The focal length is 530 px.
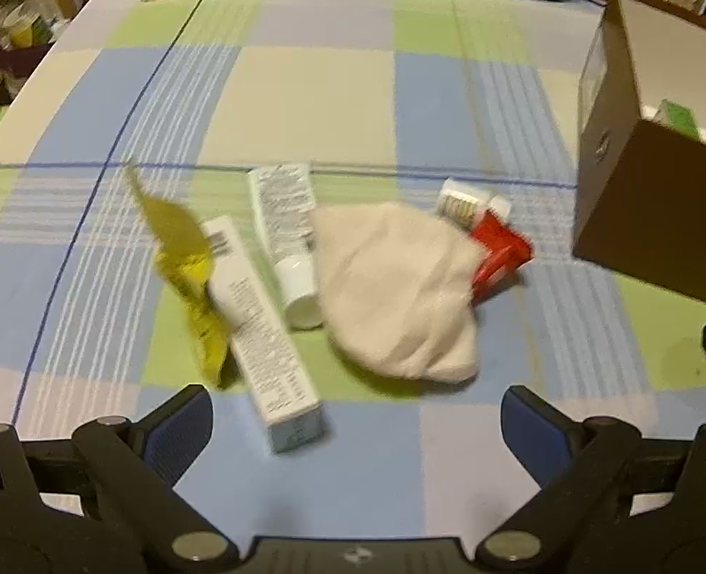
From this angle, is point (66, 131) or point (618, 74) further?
point (66, 131)

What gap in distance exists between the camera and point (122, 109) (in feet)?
1.328

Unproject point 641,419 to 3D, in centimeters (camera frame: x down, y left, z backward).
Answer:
(8.0, -16.9, -27.6)

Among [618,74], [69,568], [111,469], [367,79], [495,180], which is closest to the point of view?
[69,568]

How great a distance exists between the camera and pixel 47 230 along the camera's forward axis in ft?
1.074

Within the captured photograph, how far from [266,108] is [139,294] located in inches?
7.65

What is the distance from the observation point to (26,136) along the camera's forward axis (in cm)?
38.2

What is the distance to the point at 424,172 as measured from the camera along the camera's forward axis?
38.3cm

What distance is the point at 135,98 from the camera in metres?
0.416

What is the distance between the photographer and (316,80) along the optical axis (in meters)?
0.443

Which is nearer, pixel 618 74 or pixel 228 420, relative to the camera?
pixel 228 420

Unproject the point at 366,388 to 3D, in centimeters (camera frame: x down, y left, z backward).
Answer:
(5.4, -0.7, -28.1)

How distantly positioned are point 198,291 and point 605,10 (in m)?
0.411

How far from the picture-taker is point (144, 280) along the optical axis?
311 millimetres

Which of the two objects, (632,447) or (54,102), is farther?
(54,102)

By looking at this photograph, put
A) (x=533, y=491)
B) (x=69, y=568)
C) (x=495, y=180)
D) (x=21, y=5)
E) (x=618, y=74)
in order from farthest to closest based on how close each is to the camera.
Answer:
(x=21, y=5)
(x=495, y=180)
(x=618, y=74)
(x=533, y=491)
(x=69, y=568)

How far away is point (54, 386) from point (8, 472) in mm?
225

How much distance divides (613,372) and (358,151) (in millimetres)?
239

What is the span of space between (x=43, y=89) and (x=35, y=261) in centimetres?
21.5

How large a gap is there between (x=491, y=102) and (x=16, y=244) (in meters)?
0.403

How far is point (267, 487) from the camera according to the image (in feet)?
0.807

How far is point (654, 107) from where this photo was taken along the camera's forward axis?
0.465 metres

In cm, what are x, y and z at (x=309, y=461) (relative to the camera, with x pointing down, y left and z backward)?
(8.7, 2.2, -25.6)
